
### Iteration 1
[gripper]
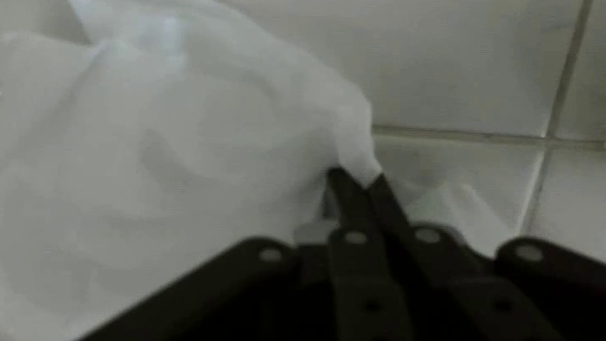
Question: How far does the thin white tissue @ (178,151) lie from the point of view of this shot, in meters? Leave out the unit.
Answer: 0.159


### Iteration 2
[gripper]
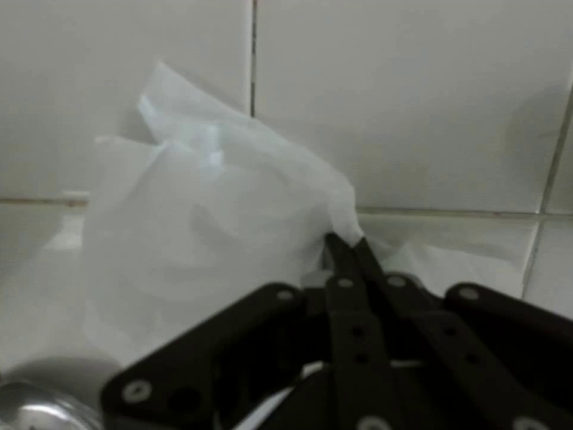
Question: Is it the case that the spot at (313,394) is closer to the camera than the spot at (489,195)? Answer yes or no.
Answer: Yes.

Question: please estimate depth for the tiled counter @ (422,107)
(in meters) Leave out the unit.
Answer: 0.155

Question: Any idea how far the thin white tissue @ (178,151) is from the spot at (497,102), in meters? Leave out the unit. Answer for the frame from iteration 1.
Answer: 0.086

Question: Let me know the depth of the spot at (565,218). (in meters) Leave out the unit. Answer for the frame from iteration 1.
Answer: 0.188


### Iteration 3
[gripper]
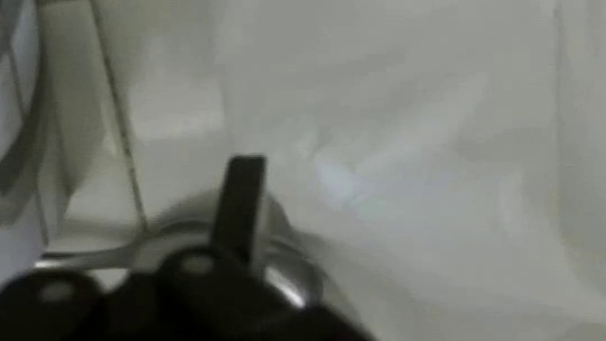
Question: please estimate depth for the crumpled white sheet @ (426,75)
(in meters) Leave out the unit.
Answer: 0.259

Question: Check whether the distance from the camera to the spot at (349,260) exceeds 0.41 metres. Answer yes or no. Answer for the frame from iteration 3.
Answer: No.

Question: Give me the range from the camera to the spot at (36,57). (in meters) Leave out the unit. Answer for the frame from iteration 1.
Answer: 0.147

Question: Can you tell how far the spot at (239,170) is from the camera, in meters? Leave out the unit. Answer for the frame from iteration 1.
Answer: 0.162

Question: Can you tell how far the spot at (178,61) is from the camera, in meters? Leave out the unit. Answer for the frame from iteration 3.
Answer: 0.258

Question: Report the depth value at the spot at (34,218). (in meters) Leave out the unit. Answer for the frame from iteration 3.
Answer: 0.243

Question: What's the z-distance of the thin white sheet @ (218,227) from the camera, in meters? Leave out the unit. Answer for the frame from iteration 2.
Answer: 0.162

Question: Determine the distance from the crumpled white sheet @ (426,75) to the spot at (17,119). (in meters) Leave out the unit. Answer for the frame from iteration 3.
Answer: 0.123

